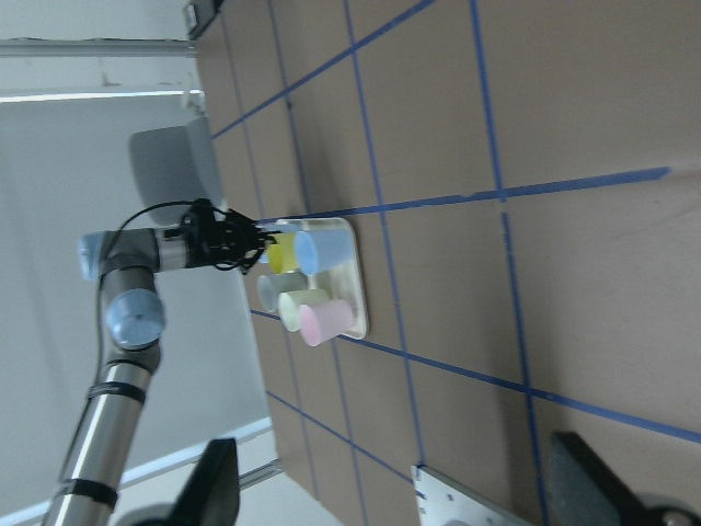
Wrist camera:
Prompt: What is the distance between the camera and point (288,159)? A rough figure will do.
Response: 1.01 m

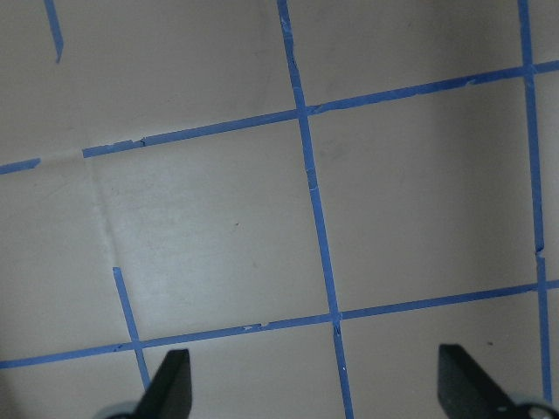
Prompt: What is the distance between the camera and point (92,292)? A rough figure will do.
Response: 0.49 m

